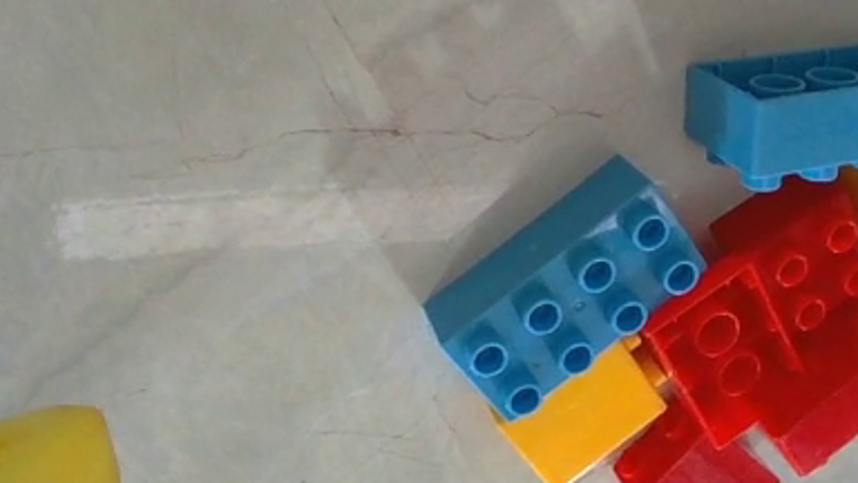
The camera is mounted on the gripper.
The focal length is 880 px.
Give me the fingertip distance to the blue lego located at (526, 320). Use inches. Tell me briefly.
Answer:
4.4 inches in a straight line.
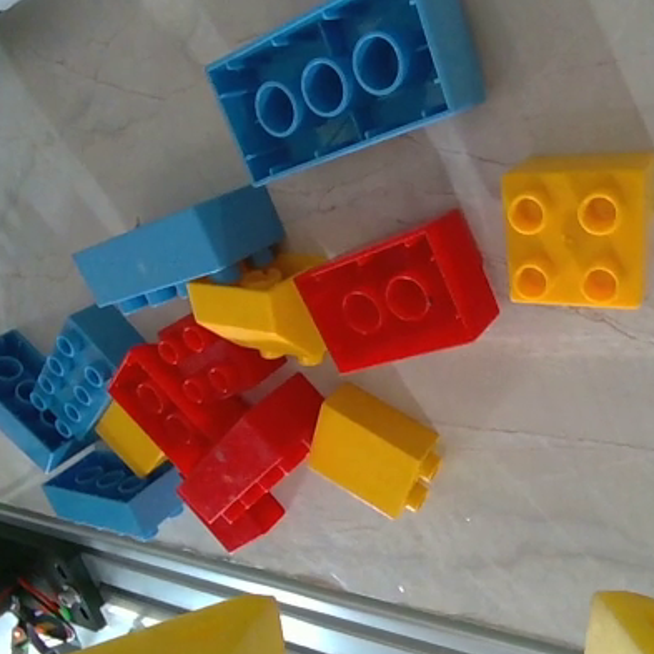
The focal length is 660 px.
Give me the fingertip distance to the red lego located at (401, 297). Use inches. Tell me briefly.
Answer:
4.0 inches in a straight line.
